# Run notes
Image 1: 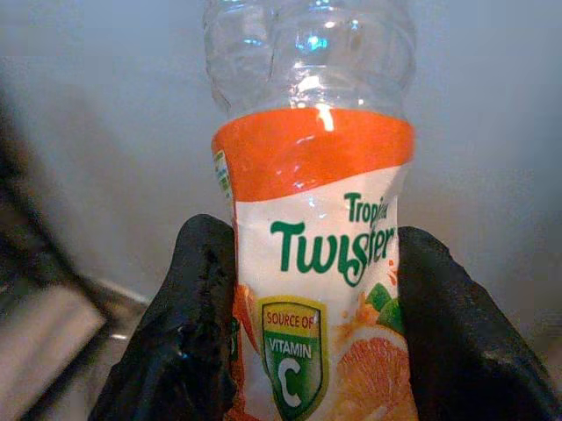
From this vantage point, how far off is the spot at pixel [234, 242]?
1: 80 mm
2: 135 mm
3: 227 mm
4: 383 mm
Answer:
1: 80 mm
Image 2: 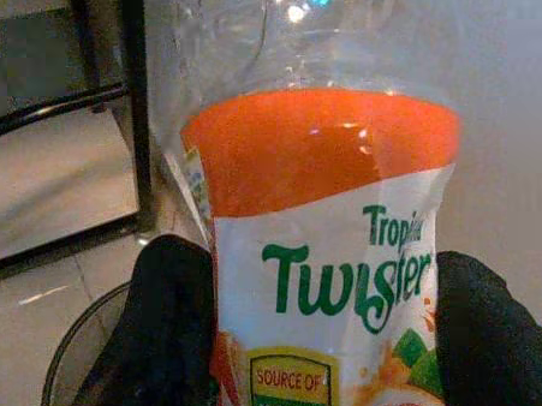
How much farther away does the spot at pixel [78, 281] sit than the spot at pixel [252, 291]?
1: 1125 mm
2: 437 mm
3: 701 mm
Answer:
3: 701 mm
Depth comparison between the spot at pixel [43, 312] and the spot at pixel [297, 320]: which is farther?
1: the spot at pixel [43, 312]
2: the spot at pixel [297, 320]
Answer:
1: the spot at pixel [43, 312]
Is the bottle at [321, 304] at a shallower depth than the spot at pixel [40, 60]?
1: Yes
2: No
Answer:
1: Yes
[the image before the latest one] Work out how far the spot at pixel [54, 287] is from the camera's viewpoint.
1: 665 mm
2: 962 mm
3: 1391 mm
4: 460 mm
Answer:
2: 962 mm
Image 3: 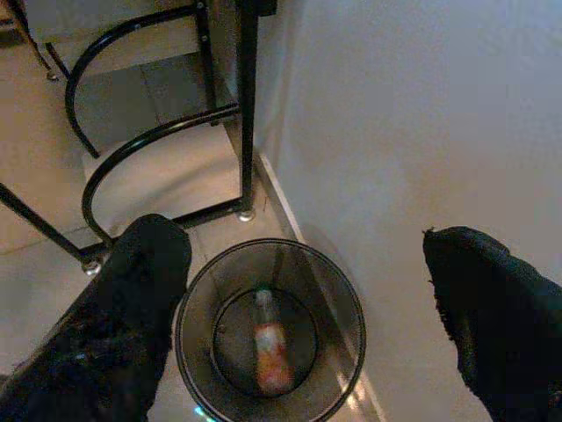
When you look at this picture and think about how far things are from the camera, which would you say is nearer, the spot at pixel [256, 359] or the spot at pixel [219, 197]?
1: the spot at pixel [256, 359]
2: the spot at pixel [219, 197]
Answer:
1: the spot at pixel [256, 359]
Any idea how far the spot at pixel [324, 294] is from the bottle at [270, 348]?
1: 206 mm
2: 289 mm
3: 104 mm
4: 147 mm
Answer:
4: 147 mm
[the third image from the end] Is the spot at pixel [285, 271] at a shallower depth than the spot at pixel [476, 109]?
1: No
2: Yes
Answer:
2: Yes
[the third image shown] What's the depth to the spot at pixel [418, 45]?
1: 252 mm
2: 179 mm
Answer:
1: 252 mm
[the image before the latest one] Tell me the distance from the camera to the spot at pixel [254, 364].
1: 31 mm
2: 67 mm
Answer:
2: 67 mm
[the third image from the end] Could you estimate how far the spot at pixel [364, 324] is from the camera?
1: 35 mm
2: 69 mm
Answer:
2: 69 mm
